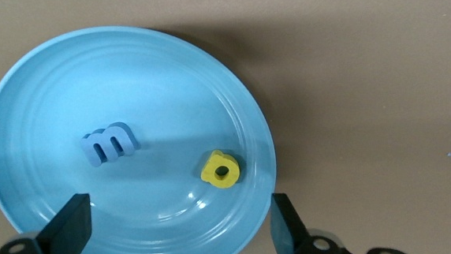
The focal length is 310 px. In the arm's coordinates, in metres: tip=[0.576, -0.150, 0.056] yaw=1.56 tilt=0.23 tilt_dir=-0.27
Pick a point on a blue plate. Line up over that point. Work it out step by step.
Blue plate: at (159, 218)
Going straight down, the gripper lands at: (191, 148)
Gap right in the image ≈ -0.026 m
Gap up in the image ≈ -0.060 m
Image right, in the arm's axes = (cos(yaw), sin(yaw)) = (cos(1.56), sin(1.56)) = (0.011, 1.000)
Image up, in the arm's axes = (-sin(yaw), cos(yaw)) = (-1.000, 0.011)
Move = gap right × image right + gap up × image up = -0.026 × (0.011, 1.000) + (-0.060) × (-1.000, 0.011) = (0.060, -0.027) m
Goal = tip + move = (0.576, -0.150) + (0.060, -0.027) = (0.636, -0.177) m
Distance to move = √(0.060² + (-0.027)²) = 0.066 m
Lined up before the move (within 0.02 m)? 0.066 ≥ 0.02, so no
